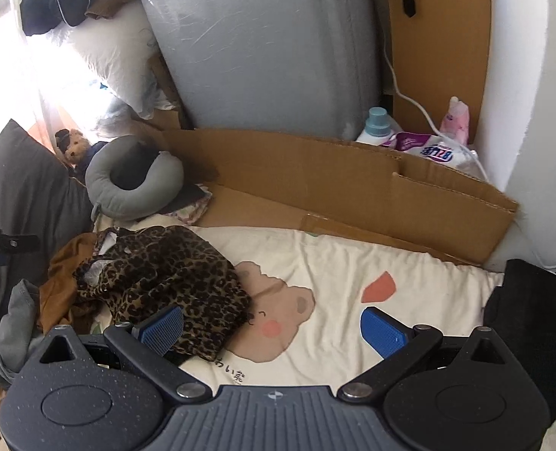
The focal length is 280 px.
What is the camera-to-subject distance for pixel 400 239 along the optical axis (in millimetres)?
597

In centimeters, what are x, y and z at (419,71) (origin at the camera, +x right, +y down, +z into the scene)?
(35.4, -39.7, 57.2)

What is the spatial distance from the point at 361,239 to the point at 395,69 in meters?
0.453

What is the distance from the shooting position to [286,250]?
64.3cm

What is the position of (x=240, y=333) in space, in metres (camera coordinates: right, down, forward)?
(-0.076, 0.217, 0.535)

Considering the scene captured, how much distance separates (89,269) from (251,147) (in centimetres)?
49.9

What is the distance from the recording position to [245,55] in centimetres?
51.5

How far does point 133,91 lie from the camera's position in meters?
0.618

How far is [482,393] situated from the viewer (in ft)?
0.144

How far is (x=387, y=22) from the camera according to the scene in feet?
1.842

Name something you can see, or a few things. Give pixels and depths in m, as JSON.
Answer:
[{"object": "sheet", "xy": [337, 265], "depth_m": 0.588}]

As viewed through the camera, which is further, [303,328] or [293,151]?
[293,151]

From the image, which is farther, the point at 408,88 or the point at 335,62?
the point at 408,88

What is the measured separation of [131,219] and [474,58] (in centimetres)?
98.2

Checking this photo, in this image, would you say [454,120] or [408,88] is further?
[408,88]

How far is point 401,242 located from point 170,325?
0.582 metres

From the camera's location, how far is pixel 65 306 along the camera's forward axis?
0.523 metres

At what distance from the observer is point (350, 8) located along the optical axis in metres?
0.435
